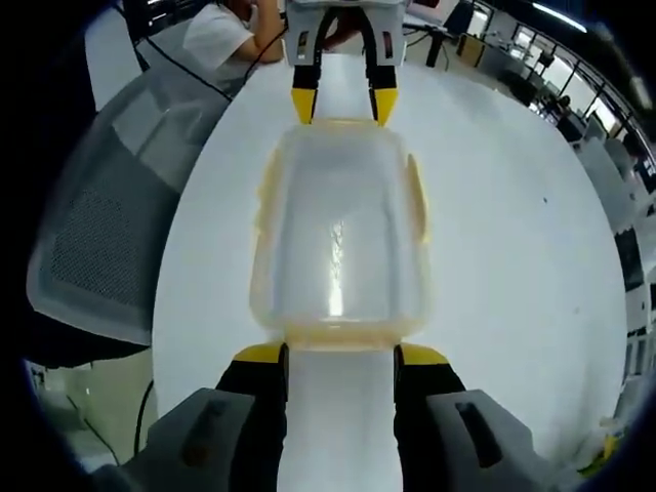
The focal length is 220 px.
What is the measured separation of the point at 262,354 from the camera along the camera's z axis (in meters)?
0.090

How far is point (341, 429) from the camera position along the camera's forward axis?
145mm

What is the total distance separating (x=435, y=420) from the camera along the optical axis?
0.146 feet

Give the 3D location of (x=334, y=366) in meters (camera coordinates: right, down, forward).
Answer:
(-0.001, 0.102, 0.170)

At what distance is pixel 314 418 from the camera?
0.491 ft

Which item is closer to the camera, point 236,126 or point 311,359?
point 311,359

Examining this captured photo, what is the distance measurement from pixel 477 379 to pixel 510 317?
0.084 m

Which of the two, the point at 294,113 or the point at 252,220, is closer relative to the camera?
the point at 252,220

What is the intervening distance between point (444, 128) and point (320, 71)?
10.20 inches

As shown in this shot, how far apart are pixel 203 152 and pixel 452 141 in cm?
39.3

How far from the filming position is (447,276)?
0.202 meters

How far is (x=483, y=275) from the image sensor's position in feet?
0.664

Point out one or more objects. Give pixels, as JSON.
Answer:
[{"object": "white shirt", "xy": [220, 26]}, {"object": "chair", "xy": [103, 226]}, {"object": "container", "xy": [338, 241]}]

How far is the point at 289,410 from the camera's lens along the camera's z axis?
0.152 metres

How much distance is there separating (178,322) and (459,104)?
0.627 metres

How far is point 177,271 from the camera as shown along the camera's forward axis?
0.643 feet

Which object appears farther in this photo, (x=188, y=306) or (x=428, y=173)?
(x=428, y=173)

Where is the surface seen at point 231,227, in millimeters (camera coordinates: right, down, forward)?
(-114, -25, 217)
